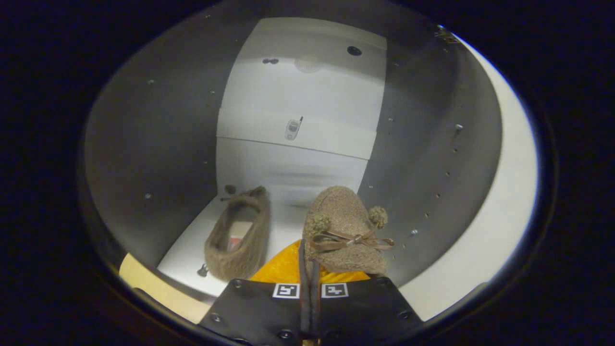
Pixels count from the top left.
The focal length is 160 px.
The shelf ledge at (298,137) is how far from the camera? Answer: Roughly 304 mm.
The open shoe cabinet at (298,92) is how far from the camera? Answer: Roughly 265 mm.
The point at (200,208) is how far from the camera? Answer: Roughly 255 mm.
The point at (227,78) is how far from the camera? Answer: Roughly 229 mm.
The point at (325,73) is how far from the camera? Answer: Roughly 249 mm.
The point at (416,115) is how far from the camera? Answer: Roughly 180 mm.
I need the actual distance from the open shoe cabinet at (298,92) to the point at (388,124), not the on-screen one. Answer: Roughly 190 mm.
